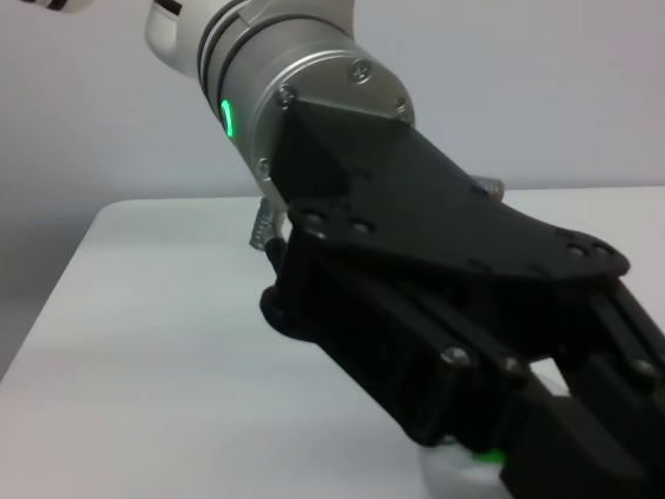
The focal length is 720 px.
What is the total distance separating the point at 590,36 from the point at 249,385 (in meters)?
0.453

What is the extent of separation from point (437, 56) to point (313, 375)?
343mm

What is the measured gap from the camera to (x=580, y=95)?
692mm

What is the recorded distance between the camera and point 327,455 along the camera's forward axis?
411 millimetres

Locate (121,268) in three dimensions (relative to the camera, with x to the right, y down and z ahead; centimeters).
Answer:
(-17.5, 1.6, 59.8)

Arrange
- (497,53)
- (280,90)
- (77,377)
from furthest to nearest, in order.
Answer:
(497,53) > (77,377) > (280,90)

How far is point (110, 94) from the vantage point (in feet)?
2.187

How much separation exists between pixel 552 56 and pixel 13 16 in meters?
0.483

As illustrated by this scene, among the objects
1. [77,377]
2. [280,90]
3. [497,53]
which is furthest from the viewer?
[497,53]

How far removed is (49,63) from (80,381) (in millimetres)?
321

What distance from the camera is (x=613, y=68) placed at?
0.680 meters

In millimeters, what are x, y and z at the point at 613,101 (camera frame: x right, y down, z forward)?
(272, -144, 697)

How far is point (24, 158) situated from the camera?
0.692m

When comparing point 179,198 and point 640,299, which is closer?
point 640,299

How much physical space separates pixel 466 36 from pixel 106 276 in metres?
0.382

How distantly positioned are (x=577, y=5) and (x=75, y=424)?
0.540m

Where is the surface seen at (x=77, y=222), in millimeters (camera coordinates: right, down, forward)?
(-256, -28, 729)

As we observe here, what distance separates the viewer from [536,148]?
0.719 m

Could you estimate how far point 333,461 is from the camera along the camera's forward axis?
408mm

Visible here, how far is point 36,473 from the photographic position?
15.81 inches

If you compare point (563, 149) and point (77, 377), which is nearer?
point (77, 377)

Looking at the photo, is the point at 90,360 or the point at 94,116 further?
the point at 94,116

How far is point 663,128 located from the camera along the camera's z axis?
71.3 cm
